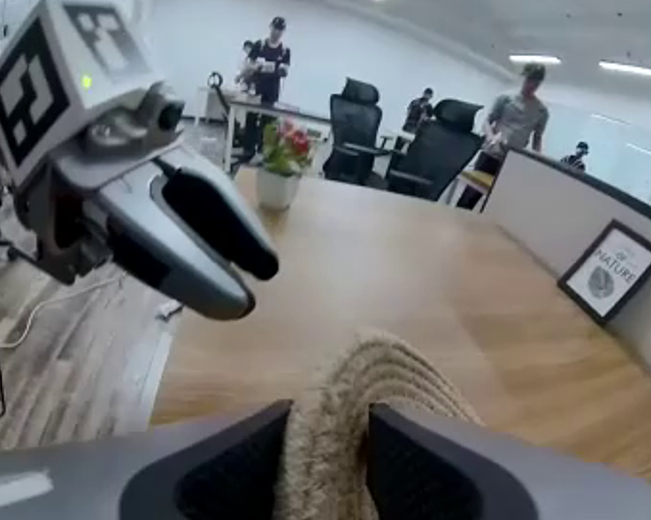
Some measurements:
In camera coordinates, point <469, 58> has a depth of 5.00 meters.
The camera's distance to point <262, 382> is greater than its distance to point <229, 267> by 0.07 meters.
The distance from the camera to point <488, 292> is 0.47 meters.
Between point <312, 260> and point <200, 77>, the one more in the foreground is point <312, 260>.
